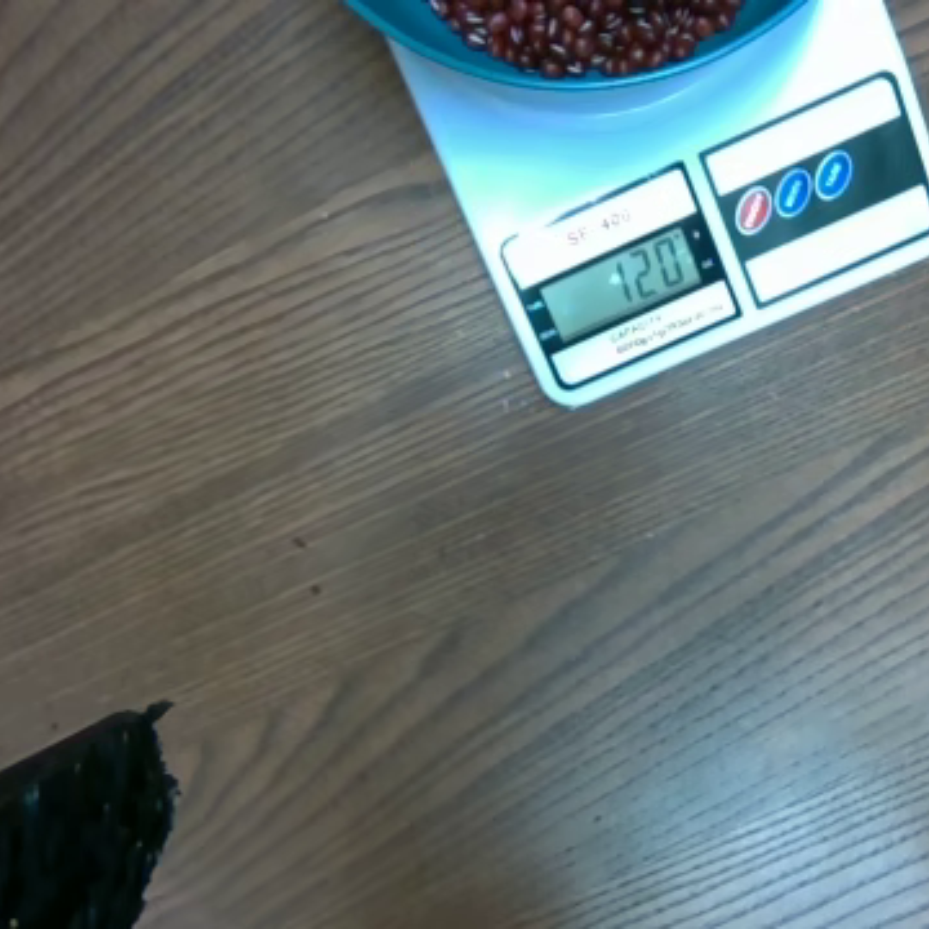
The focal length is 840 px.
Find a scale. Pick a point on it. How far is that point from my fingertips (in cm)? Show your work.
Where the fingertips would meet: pixel (570, 763), depth ≈ 9.5 cm
Scale: pixel (687, 202), depth ≈ 28.1 cm
Forward = object depth - fingertip depth = 28.1 - 9.5 = 18.6 cm
Right of the fingertips ≈ 3.8 cm
Down from the fingertips ≈ -12.2 cm
Straight-line distance = √(forward² + right² + down²) = √(18.6² + 3.8² + (-12.2)²) = 22.6 cm
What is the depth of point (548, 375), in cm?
29.4
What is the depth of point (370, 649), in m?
0.324
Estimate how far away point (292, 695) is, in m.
0.328
